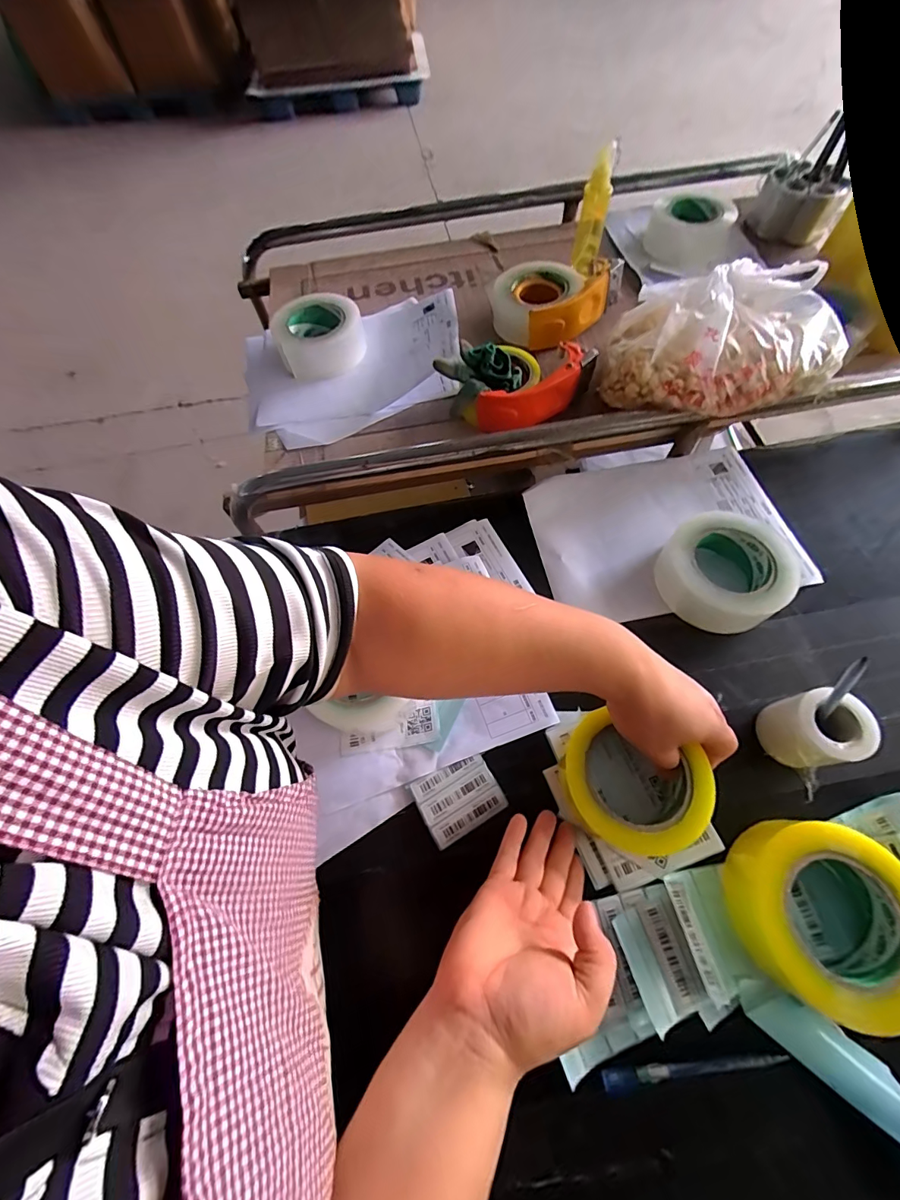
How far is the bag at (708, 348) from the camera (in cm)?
50.2
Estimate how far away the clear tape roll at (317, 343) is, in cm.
61.4
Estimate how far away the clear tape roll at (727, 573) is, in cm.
46.0
